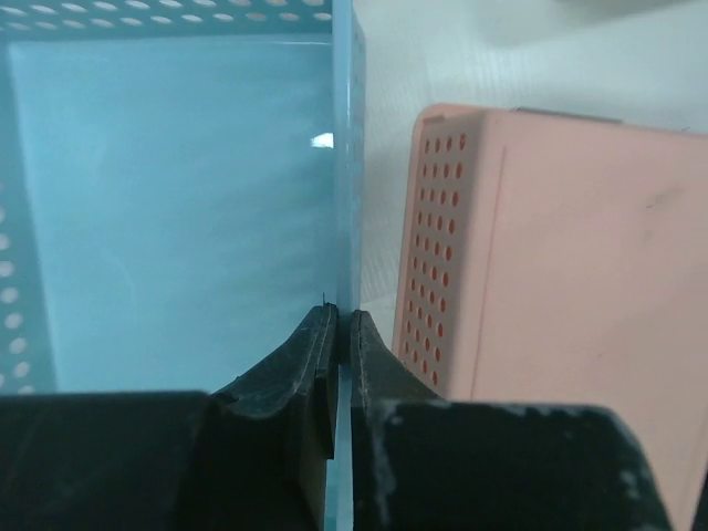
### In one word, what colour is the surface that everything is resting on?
White

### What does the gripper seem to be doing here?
It seems to be gripping the side wall of a light blue basket.

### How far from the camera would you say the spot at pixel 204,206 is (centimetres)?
23.3 cm.

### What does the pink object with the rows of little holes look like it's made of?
Plastic

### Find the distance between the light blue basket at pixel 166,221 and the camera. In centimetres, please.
23.8 cm.

